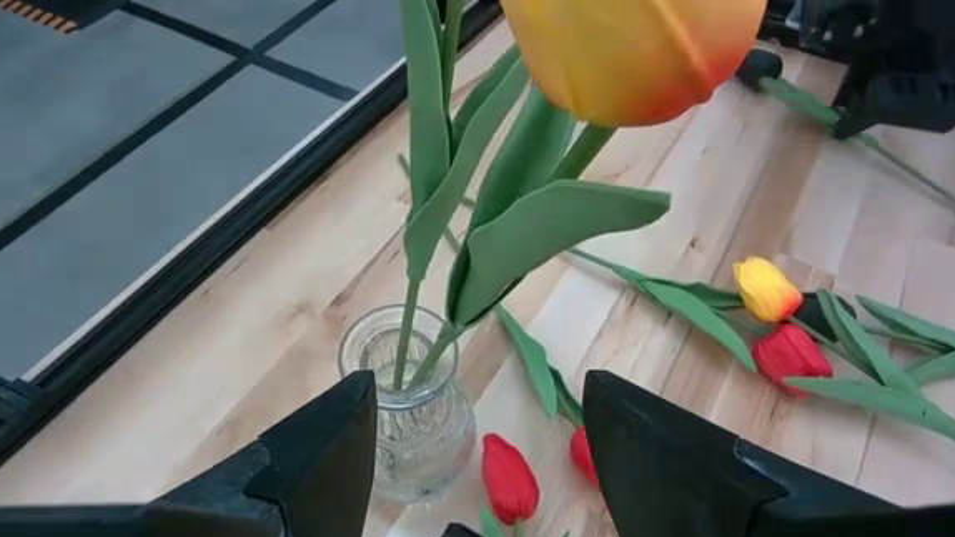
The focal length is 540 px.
Prompt: Longest side of the red tulip seen at (513,489) — how long, in cm? Roughly is fine.
Response: 5 cm

Prompt: Is the red tulip seen at (513,489) small enough across to fit a 6 cm opening?
Response: Yep

Prompt: Is it the stem seen at (413,283) or the red tulip seen at (513,489) that's farther from the camera?
Response: The red tulip

